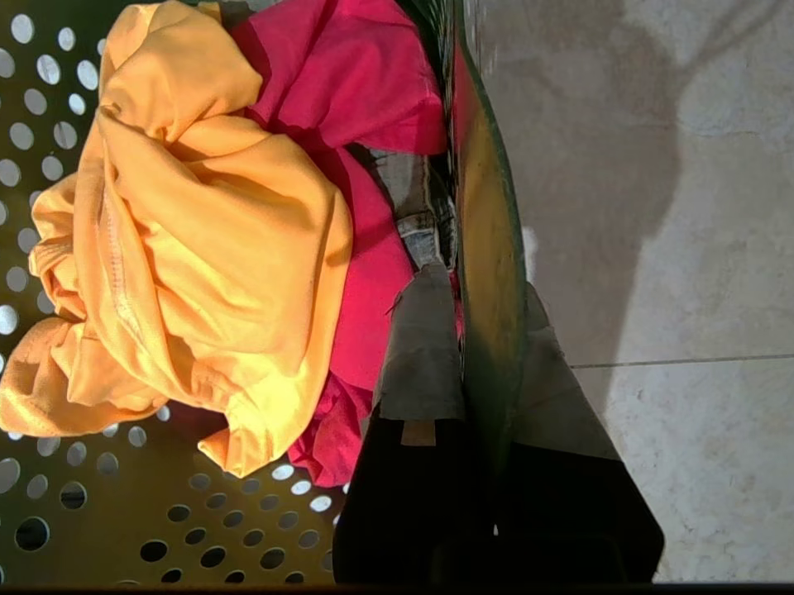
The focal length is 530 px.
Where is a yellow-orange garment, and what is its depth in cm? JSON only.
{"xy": [188, 261], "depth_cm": 27.9}
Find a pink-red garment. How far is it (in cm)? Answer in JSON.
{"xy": [335, 50], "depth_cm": 31.5}
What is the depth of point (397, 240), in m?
0.300
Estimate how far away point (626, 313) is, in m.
0.465
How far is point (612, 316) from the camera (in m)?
0.465
